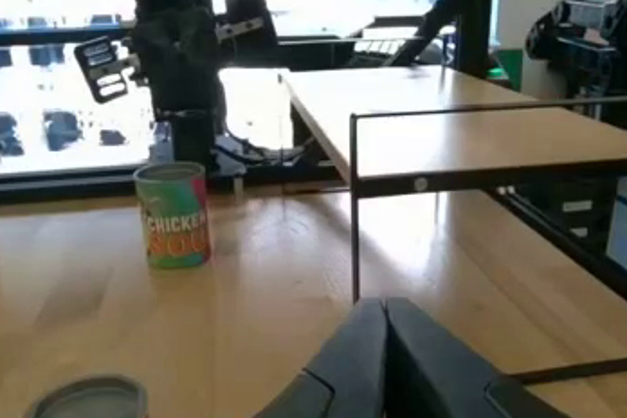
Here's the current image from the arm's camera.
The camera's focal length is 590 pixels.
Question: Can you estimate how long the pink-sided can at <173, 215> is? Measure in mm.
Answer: 100 mm

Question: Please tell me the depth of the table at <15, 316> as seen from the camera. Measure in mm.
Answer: 467 mm

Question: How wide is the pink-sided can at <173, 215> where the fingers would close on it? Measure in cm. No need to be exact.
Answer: 6 cm

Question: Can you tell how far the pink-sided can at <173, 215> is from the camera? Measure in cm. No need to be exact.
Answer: 53 cm

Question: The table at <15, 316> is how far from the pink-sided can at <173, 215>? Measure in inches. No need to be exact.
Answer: 6 in

